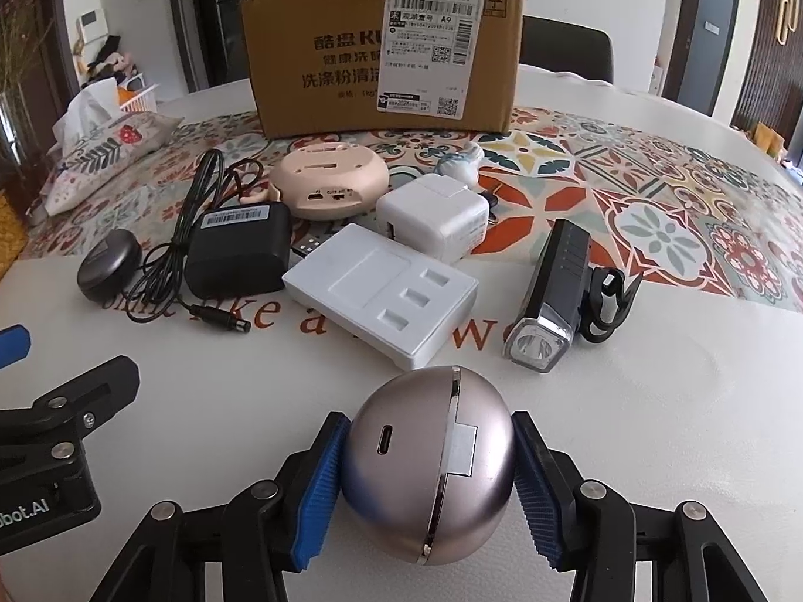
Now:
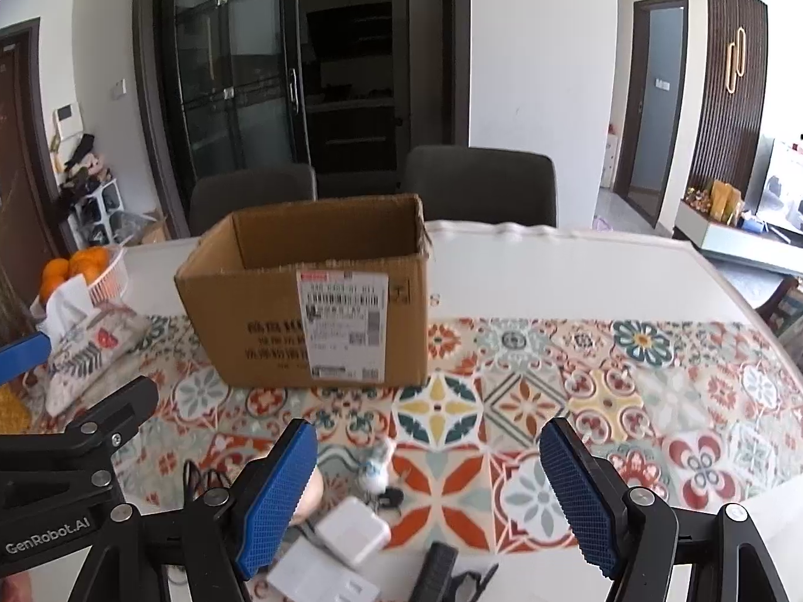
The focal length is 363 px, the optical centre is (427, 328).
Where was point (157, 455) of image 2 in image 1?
[164, 207]
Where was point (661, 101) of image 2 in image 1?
[709, 43]
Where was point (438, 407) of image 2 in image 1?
[524, 149]
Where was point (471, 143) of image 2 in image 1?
hidden
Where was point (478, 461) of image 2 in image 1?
[581, 191]
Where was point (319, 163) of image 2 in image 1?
hidden
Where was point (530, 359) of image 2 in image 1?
[614, 142]
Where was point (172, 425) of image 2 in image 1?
[189, 181]
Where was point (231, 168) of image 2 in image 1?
hidden
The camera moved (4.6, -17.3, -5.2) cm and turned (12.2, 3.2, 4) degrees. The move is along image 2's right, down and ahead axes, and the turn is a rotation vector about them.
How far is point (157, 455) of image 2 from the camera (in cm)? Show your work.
In image 1: (164, 207)
Lens distortion: too large to triangulate
Depth ≈ 29.1 cm
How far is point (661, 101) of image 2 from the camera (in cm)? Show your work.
In image 1: (709, 43)
Lens distortion: too large to triangulate
Depth ≈ 254.0 cm
